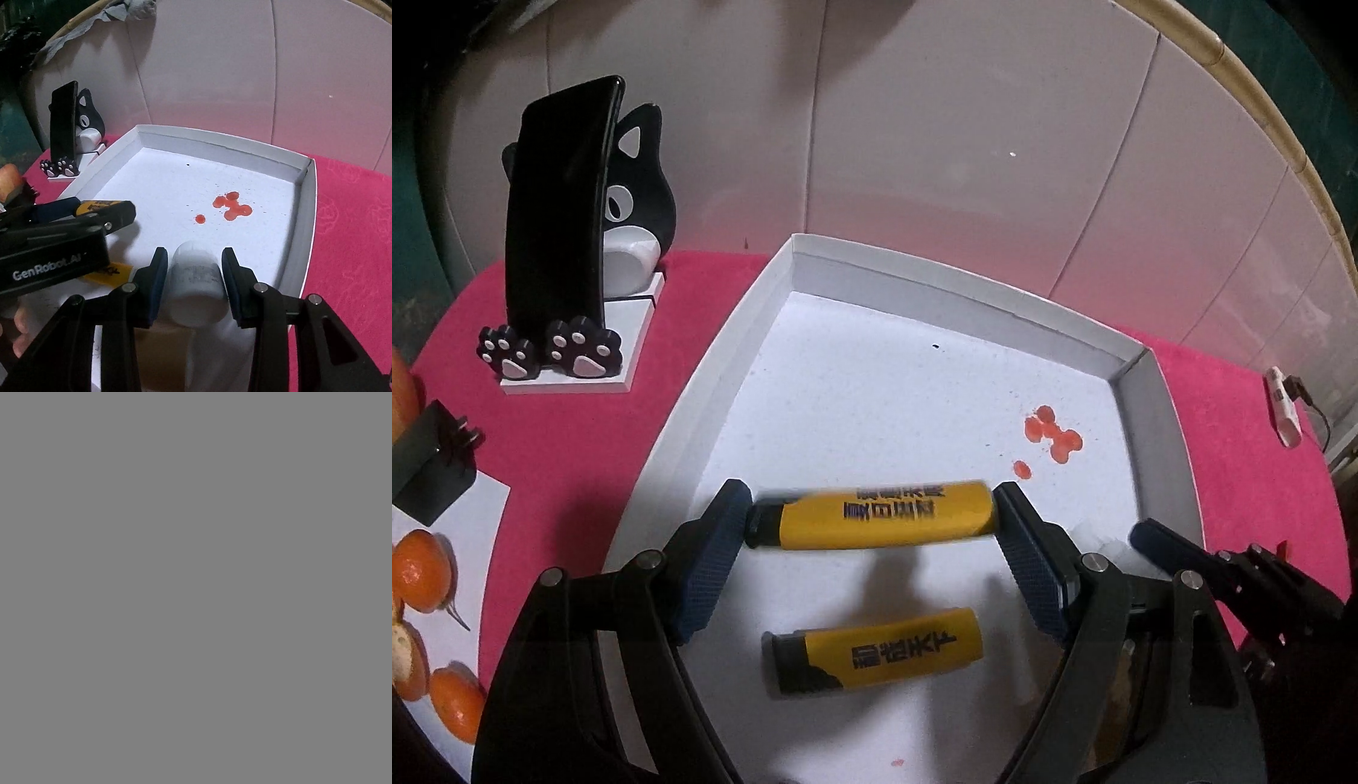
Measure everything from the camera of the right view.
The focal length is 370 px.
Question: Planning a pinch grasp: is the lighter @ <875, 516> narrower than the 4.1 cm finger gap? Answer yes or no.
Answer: yes

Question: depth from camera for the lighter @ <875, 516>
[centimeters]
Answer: 10.3 cm

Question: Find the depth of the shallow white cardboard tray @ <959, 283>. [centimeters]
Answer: 20.5 cm

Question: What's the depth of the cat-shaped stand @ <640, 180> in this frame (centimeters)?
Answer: 15.4 cm

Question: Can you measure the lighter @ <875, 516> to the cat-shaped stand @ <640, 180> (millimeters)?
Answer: 210 mm

